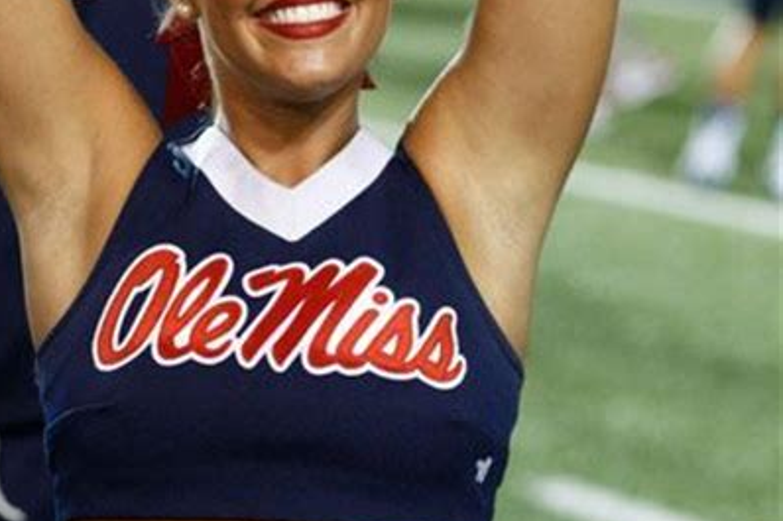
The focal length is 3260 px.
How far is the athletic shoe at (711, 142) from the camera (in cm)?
1171.1
